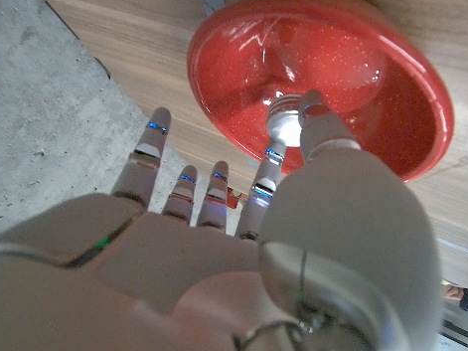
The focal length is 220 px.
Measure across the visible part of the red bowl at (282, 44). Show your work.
True size ≈ 12.8 cm
Edges: (188, 60), (450, 99)
Apparent size = √((450 − 188)² + (99 − 60)²) = 265 px
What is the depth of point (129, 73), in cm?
29.9
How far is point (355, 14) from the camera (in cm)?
7.7
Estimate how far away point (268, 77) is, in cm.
18.8
